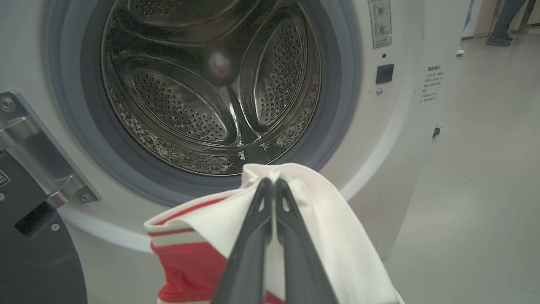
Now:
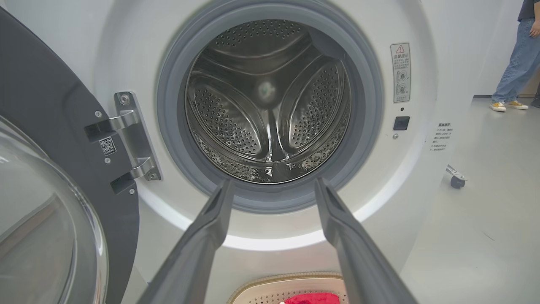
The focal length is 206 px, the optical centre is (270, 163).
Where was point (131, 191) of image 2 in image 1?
[54, 226]
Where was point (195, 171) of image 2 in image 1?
[141, 180]
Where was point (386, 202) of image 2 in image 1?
[376, 171]
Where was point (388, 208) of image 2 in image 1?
[379, 177]
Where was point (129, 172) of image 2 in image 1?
[45, 202]
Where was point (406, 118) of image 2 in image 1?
[390, 66]
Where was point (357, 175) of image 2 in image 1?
[341, 146]
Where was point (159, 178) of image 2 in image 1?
[95, 198]
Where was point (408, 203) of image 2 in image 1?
[400, 166]
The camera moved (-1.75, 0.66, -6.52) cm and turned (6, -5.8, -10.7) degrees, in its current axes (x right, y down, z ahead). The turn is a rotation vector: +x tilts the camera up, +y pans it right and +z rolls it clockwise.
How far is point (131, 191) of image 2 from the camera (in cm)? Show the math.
Match in image 1: (54, 226)
Lens distortion: too large to triangulate
Estimated depth ≈ 27.8 cm
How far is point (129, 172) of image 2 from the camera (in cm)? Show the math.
Match in image 1: (45, 202)
Lens distortion: too large to triangulate
Estimated depth ≈ 28.6 cm
